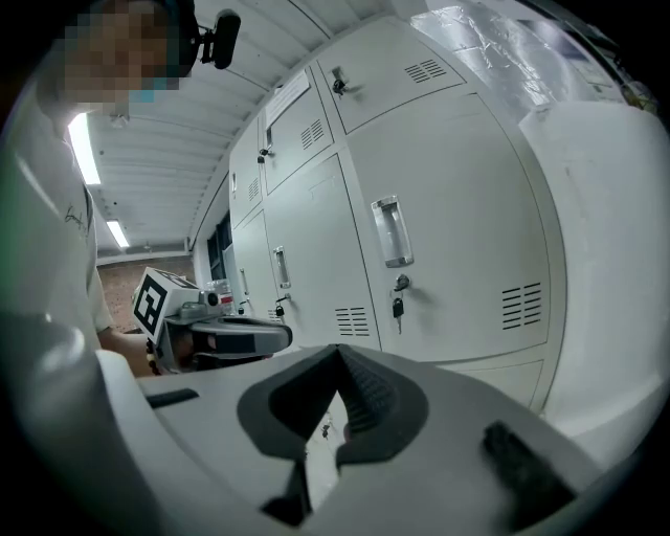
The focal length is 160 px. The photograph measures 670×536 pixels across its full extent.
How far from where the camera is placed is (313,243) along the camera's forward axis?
32.3 centimetres

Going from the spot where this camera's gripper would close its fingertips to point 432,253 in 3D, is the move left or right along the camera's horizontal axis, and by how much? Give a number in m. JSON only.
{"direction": "right", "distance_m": 0.143}

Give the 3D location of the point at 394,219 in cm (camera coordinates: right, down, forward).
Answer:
(8.6, -7.0, 22.7)

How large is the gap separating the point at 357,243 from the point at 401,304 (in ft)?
0.397

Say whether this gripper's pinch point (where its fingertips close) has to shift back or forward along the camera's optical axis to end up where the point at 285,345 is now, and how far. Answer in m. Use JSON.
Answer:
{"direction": "forward", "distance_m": 0.046}

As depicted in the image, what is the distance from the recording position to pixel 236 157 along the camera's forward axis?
1.905ft

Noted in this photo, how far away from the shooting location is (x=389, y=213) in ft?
0.750

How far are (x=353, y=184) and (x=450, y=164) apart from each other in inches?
6.25

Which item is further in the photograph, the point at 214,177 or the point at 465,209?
the point at 214,177

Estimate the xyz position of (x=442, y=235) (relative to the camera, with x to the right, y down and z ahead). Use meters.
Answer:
(0.146, -0.043, 0.194)

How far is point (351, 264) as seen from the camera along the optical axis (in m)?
0.276

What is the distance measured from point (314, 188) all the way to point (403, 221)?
20.3cm

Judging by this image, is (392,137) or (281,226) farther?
(281,226)

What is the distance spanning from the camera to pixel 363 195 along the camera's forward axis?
0.804 feet

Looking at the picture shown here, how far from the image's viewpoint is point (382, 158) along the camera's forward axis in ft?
0.720

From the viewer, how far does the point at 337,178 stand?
28.5 centimetres

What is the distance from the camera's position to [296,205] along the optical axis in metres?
0.352

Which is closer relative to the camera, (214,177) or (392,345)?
(392,345)

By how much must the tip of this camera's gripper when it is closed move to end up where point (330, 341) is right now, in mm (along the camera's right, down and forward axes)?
(-8, 113, 218)

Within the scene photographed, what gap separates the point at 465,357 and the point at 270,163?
2.146 feet

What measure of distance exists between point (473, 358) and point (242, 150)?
984mm

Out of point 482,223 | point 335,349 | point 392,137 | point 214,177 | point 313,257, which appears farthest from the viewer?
point 214,177

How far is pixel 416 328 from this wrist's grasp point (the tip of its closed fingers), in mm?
186

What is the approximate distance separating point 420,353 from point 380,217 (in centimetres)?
23.5

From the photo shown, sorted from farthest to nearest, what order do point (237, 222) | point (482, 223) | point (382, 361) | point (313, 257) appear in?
point (237, 222)
point (313, 257)
point (482, 223)
point (382, 361)

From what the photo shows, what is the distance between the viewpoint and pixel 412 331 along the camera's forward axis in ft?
0.759

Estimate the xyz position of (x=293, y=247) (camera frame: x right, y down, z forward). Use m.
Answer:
(-0.102, -0.043, 0.362)
